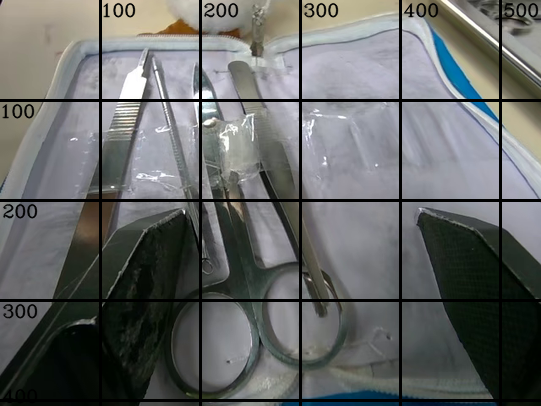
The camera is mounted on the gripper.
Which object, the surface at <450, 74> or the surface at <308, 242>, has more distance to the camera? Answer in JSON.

{"estimate": "surface at <450, 74>"}

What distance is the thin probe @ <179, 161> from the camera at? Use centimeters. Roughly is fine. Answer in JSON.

{"estimate_cm": 11}

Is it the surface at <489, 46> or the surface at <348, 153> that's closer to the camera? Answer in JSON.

{"estimate": "surface at <348, 153>"}

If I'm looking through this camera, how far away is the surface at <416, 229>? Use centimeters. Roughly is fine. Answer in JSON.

{"estimate_cm": 10}

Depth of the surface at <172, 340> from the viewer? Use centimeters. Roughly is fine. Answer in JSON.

{"estimate_cm": 8}

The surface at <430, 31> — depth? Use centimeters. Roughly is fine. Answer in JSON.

{"estimate_cm": 16}

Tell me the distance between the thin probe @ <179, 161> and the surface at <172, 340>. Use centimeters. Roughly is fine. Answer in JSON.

{"estimate_cm": 6}

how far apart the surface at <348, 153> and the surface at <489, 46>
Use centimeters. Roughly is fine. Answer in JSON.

{"estimate_cm": 11}

